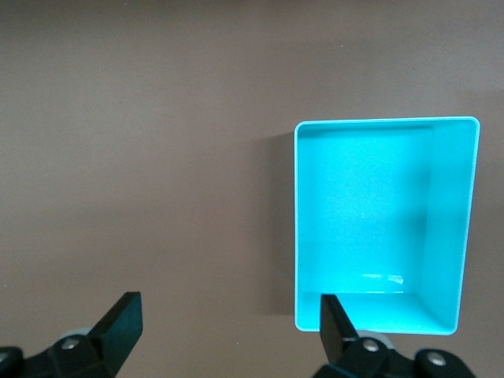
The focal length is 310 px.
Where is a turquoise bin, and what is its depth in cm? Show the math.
Position in the image: (453, 229)
Endpoints: (295, 226), (468, 226)
Apparent size = 468 - 295 = 173 px
True size ≈ 25.6 cm
Distance from the camera = focal length × true size / apparent size = 310 × 25.6 / 173 = 45.9 cm
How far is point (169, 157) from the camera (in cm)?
54.2
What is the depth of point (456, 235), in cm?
43.5
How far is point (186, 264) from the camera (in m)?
0.575
